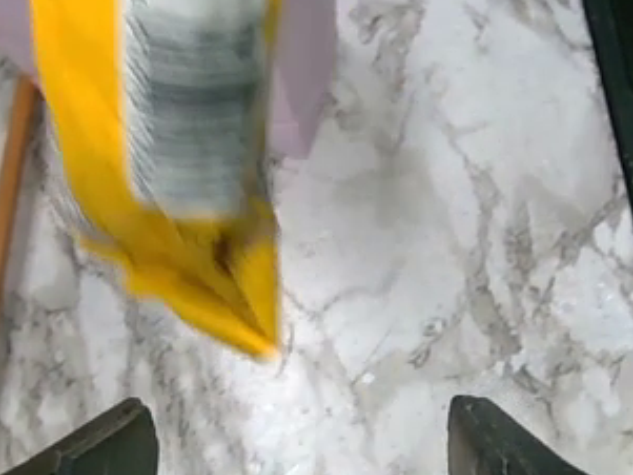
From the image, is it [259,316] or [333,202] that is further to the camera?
[333,202]

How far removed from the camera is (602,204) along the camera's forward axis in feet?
1.44

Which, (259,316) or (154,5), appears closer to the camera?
(154,5)

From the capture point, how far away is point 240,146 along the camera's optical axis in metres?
0.12

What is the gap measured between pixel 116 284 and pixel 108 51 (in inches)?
13.75

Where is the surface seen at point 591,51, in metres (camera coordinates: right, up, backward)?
(0.156, 0.104, -0.471)

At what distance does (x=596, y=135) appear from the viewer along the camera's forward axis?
17.84 inches

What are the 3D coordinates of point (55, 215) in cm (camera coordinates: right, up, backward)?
(-14.6, 1.2, -47.0)

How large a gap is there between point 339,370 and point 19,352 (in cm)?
17.4

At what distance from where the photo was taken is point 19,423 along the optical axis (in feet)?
1.42

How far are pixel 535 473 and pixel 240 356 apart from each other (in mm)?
341

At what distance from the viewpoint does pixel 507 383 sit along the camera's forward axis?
414 millimetres

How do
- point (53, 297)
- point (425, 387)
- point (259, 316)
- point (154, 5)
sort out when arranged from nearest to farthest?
point (154, 5), point (259, 316), point (425, 387), point (53, 297)

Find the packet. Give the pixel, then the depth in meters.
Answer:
(162, 72), 0.114 meters

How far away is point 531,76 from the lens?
1.538 ft

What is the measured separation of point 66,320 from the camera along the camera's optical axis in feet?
1.47

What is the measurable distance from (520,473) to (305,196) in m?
0.36

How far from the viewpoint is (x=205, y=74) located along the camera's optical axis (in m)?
0.12
